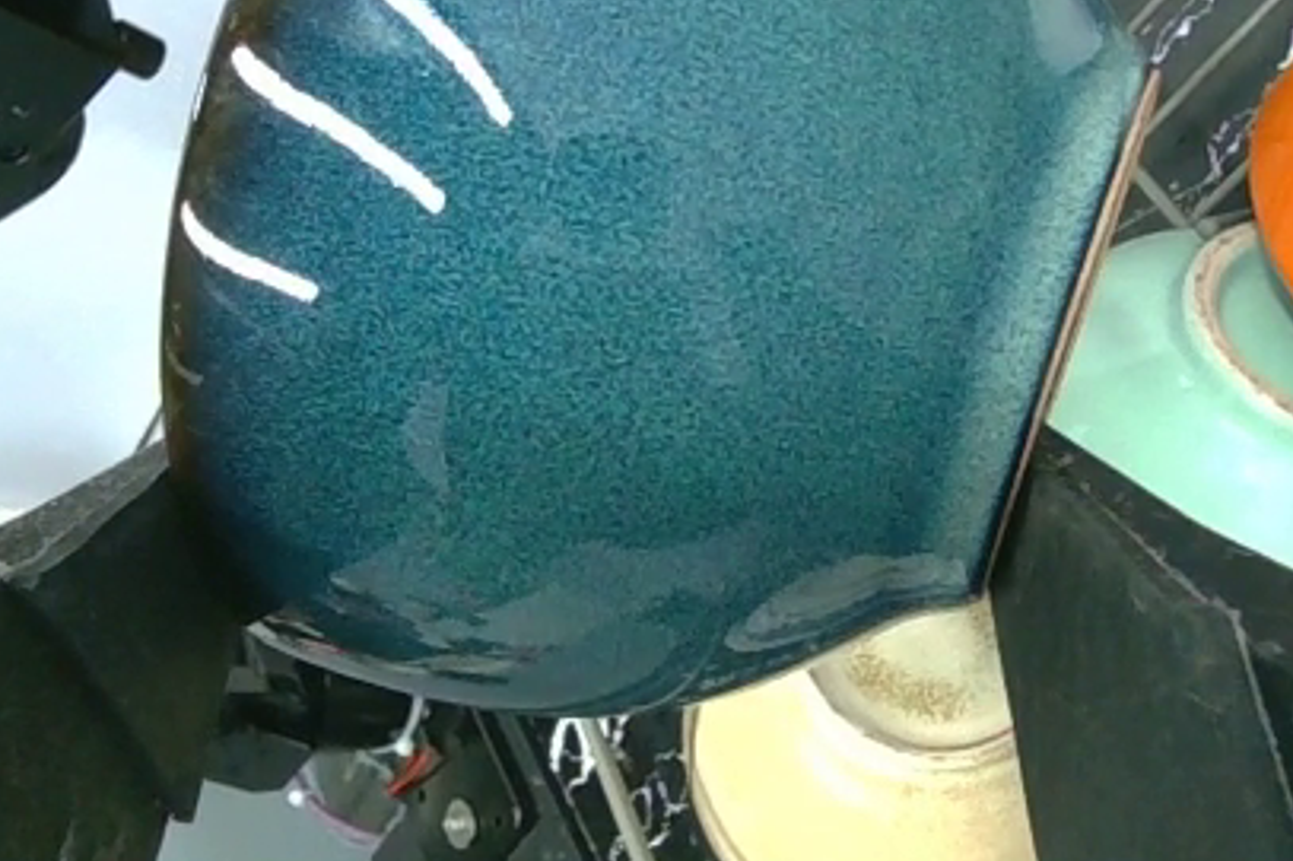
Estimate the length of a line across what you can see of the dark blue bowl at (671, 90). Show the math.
Actual size ≈ 7.2 cm
Opposite edges: (217, 50), (1059, 326)
Size in pixels = √((1059 − 217)² + (326 − 50)²) = 886 px
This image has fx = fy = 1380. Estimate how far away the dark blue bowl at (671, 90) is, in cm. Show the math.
Distance = focal length × actual size ÷ size in pixels = 1380 × 7.2 ÷ 886 = 11.2 cm
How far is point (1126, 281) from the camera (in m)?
0.287
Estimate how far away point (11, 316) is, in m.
0.772
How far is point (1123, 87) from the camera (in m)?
0.121
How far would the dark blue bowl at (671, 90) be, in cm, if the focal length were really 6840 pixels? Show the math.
Distance = focal length × actual size ÷ size in pixels = 6840 × 7.2 ÷ 886 = 55.6 cm
